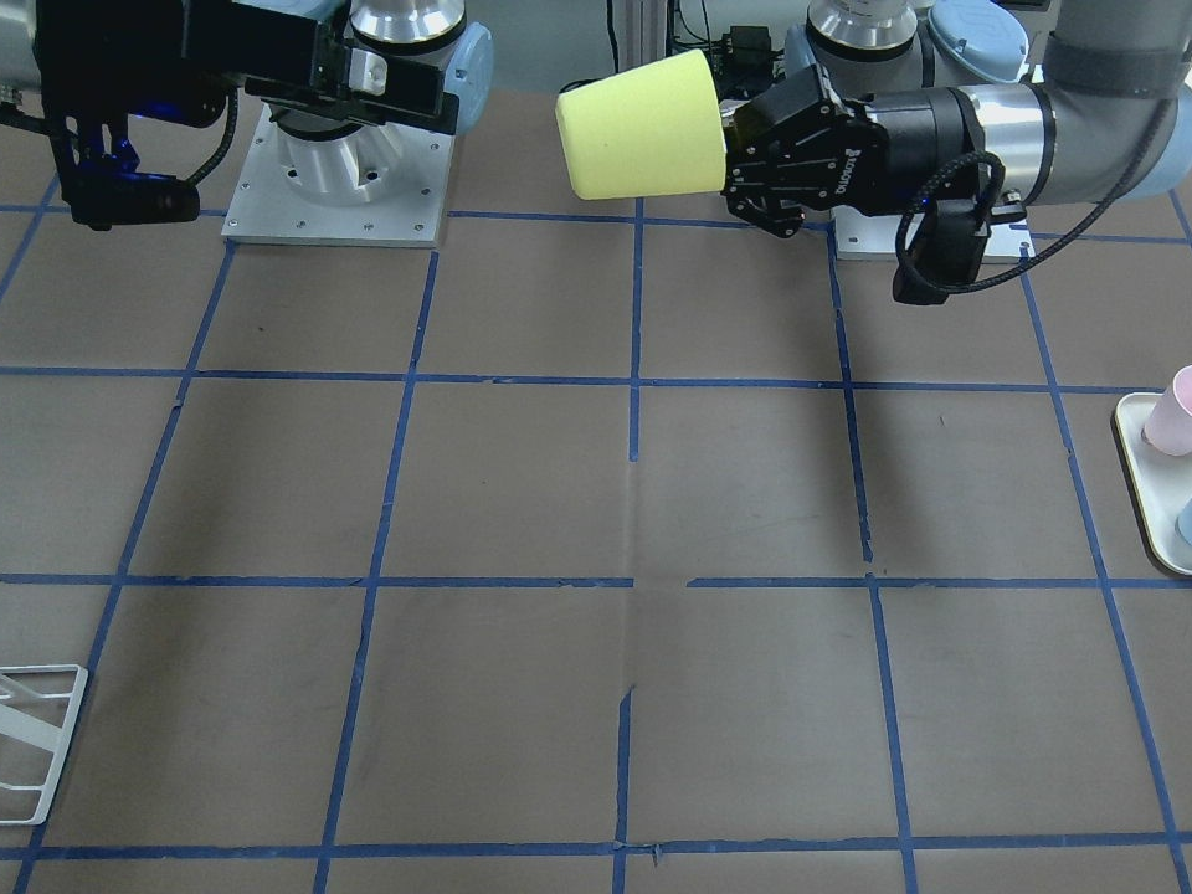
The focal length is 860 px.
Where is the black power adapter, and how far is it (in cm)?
(746, 49), 223.1 cm
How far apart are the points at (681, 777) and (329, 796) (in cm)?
30.2
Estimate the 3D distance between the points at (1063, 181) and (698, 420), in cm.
48.8
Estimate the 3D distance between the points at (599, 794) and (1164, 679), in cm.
54.5
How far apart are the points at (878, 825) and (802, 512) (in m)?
0.30
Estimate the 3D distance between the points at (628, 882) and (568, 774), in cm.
10.4
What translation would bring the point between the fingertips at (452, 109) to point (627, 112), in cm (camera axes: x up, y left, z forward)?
0.2, -9.1, 0.7
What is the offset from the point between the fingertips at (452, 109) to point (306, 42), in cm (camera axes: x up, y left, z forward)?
-0.7, 3.7, -8.8
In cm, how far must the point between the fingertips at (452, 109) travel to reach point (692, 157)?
12.8
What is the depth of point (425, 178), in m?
1.10
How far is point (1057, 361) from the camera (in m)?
1.01
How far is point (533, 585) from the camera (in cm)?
84.3
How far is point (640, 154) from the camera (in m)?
0.47
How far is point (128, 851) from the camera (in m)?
0.71
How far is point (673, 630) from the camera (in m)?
0.83
